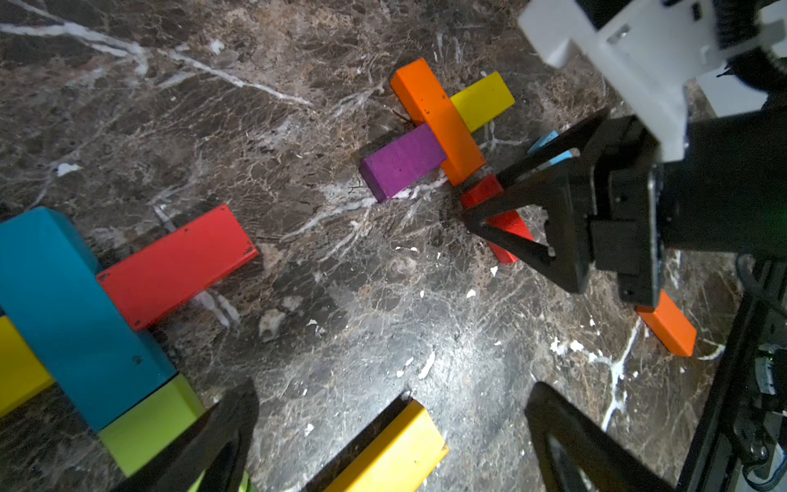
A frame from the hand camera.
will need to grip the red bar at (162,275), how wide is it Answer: About 2.9 cm
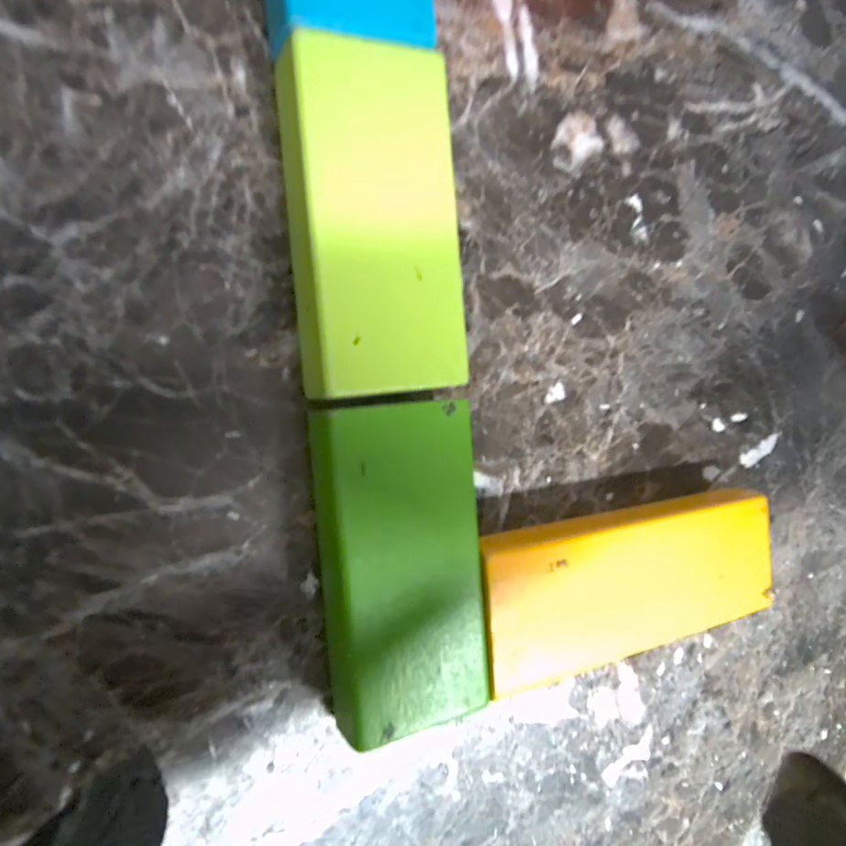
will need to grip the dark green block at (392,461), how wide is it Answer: About 3.1 cm
